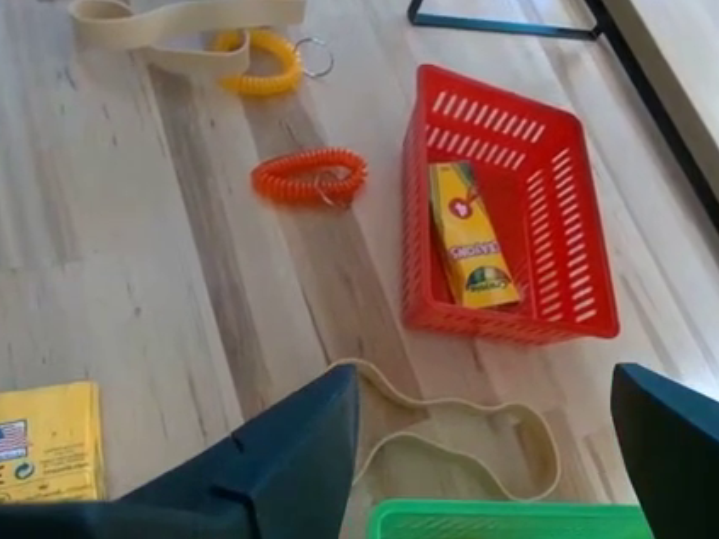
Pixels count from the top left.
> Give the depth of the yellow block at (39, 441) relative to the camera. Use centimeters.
Somewhere near 19.7 cm.
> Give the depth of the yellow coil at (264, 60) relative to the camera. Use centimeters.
Somewhere near 33.4 cm.
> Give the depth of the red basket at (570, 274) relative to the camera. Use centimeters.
Somewhere near 32.5 cm.
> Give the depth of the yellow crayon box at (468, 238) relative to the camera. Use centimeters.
Somewhere near 31.8 cm.
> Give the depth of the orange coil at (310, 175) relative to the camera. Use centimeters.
Somewhere near 30.9 cm.
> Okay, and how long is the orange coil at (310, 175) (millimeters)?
It measures roughly 63 mm.
